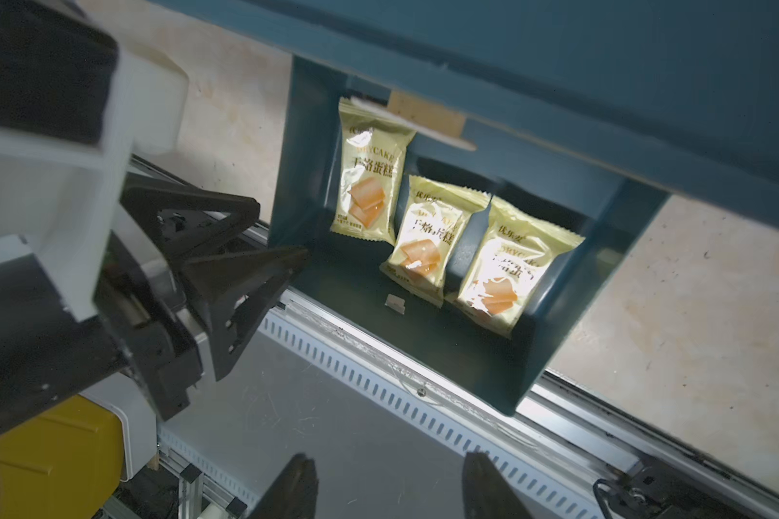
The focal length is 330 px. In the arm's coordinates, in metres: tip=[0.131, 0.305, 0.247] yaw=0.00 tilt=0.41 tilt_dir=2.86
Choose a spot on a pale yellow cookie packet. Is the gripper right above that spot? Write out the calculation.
Pale yellow cookie packet: at (521, 246)
Spot straight below the gripper: (484, 274)
Offset right in the image: about 0.020 m
Offset up in the image: about 0.021 m
Image right, in the arm's axes = (cos(yaw), sin(yaw)) = (cos(0.00), sin(0.00)) = (1.000, 0.000)
Image up, in the arm's axes = (-sin(yaw), cos(yaw)) = (0.000, 1.000)
Move = offset right * image right + offset up * image up = 0.020 * (1.000, 0.000) + 0.021 * (0.000, 1.000) = (0.020, 0.021) m
Target = tip + move = (0.131, 0.305) + (0.020, 0.021) = (0.151, 0.326) m
Length of the move = sqrt(0.020^2 + 0.021^2) = 0.029 m
Lined up (within 0.02 m)? 0.029 >= 0.02, so no
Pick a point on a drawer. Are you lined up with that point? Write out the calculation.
Drawer: at (576, 196)
Spot straight below the gripper: (484, 274)
Offset right in the image: about 0.048 m
Offset up in the image: about 0.049 m
Image right, in the arm's axes = (cos(yaw), sin(yaw)) = (cos(0.00), sin(0.00)) = (1.000, 0.000)
Image up, in the arm's axes = (-sin(yaw), cos(yaw)) = (0.000, 1.000)
Move = offset right * image right + offset up * image up = 0.048 * (1.000, 0.000) + 0.049 * (0.000, 1.000) = (0.048, 0.049) m
Target = tip + move = (0.131, 0.305) + (0.048, 0.049) = (0.179, 0.354) m
Length of the move = sqrt(0.048^2 + 0.049^2) = 0.069 m
Lined up (within 0.02 m)? 0.069 >= 0.02, so no
